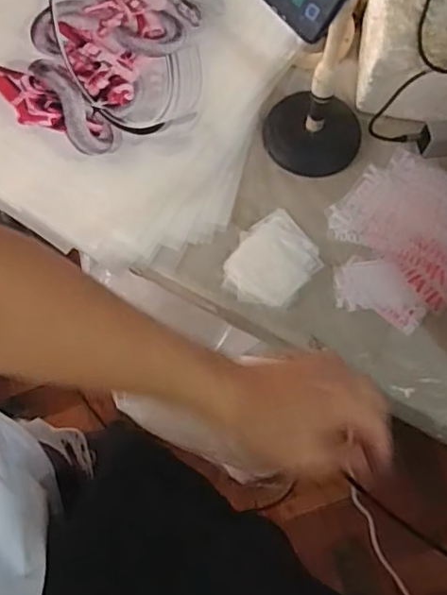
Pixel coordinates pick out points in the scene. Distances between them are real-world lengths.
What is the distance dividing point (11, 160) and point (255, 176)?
27.1cm

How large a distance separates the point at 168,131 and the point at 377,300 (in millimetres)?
294

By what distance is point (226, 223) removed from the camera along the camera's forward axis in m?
0.64

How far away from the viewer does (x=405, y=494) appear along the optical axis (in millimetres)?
1327

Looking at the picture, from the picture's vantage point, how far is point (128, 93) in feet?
2.21

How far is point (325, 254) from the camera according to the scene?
0.63 meters

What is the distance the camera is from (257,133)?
26.34 inches

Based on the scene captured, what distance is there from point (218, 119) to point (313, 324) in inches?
10.13

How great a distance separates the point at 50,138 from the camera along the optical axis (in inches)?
25.49

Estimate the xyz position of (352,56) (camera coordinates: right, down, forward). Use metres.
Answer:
(0.158, -0.298, 0.716)

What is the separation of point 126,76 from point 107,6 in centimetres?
11.3

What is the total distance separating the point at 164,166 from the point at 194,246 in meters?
0.10

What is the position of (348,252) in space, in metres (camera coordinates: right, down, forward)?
(0.131, -0.049, 0.633)

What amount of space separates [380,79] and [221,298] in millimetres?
289

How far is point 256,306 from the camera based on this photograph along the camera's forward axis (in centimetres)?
60.3

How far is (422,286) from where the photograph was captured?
622 millimetres

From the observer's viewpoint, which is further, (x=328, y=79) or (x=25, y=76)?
(x=25, y=76)

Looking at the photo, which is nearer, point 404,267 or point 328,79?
point 328,79

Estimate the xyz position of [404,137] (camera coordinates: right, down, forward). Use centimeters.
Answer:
(20.0, -18.0, 65.8)

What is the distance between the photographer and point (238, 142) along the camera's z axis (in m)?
0.66
